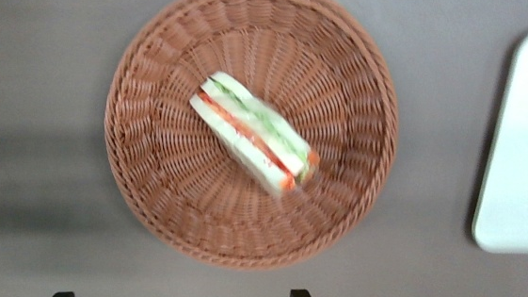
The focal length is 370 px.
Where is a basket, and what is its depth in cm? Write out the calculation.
Pixel: (143, 179)
Edges: (104, 124), (397, 124)
Apparent size = 397 - 104 = 293 px
Physical size ≈ 29.1 cm
Distance from the camera = focal length · physical size / apparent size = 370 · 29.1 / 293 = 36.7 cm
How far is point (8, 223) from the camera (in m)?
0.447
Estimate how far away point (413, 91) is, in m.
0.409
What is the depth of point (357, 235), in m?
0.462
